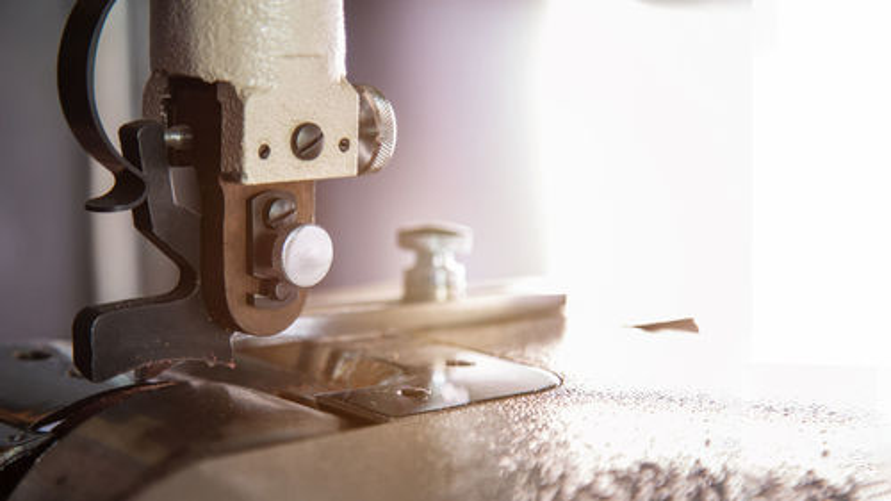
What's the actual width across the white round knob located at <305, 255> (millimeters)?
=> ~12 mm
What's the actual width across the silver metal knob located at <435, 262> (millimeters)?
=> ~18 mm
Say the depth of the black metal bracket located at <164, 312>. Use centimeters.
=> ~30.8 cm
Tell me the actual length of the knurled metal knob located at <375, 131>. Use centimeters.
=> ~1.7 cm
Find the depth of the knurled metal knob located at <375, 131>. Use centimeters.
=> ~32.0 cm
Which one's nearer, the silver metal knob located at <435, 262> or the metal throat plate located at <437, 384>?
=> the metal throat plate
